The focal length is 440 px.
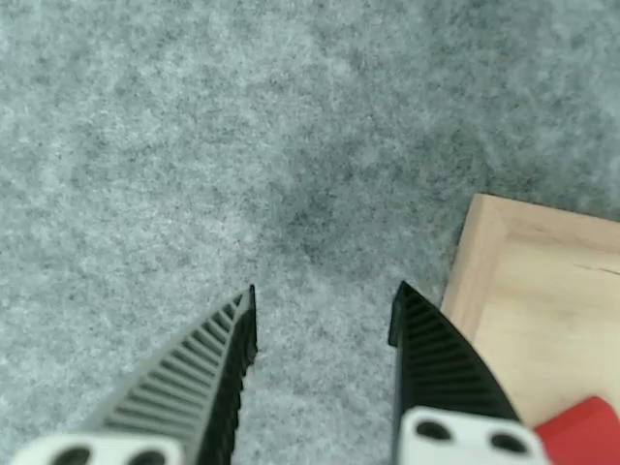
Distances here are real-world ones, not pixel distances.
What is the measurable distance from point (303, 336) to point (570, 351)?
85 millimetres

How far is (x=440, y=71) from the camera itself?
0.126 meters

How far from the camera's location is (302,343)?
0.143 meters

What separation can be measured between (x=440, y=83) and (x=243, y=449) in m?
0.134

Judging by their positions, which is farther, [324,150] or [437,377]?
[324,150]

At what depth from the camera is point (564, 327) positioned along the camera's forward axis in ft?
0.454

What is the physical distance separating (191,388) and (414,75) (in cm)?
10.1

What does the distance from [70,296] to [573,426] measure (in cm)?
16.2

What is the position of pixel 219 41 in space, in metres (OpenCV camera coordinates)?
(-0.022, -0.052, 0.123)

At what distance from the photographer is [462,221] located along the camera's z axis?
0.136m

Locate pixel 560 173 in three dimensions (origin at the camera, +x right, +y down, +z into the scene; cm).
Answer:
(7.8, -1.6, 13.3)

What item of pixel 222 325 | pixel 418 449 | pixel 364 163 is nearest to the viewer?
pixel 418 449

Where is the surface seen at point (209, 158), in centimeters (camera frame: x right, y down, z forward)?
(-2.6, -2.0, 12.9)

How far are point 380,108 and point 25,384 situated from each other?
143mm

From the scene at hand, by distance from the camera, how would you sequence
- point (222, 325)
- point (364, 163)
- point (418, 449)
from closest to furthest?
1. point (418, 449)
2. point (222, 325)
3. point (364, 163)

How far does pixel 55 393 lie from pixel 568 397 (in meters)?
0.168

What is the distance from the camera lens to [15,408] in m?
0.147

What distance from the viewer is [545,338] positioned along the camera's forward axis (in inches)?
5.49

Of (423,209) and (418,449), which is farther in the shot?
(423,209)

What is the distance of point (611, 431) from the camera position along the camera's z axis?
0.135 metres

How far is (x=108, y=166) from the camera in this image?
0.422ft

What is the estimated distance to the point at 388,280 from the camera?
0.455 ft
